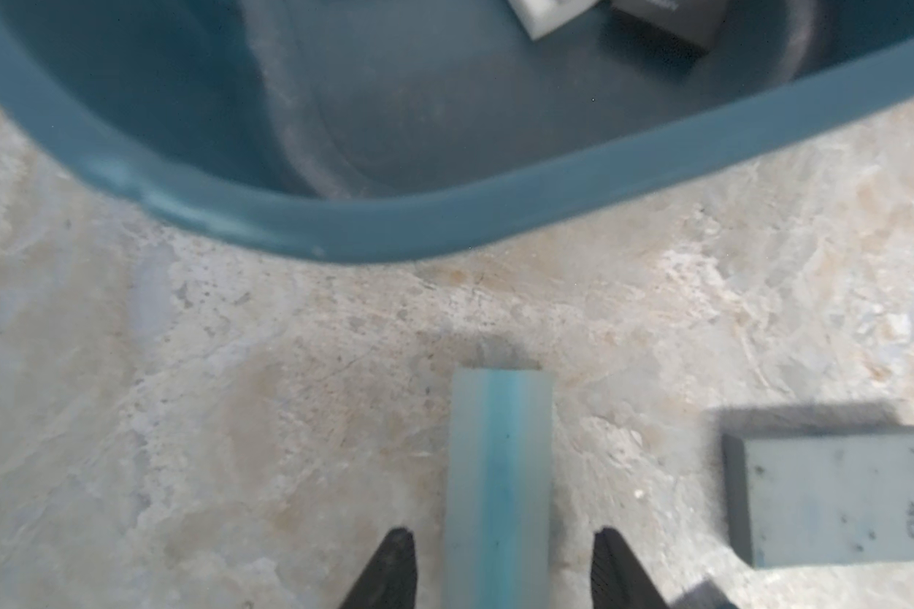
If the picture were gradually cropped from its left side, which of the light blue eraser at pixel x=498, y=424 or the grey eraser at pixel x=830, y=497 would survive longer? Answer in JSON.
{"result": "the grey eraser"}
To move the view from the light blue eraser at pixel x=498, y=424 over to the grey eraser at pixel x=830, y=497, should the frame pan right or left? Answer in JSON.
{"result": "right"}
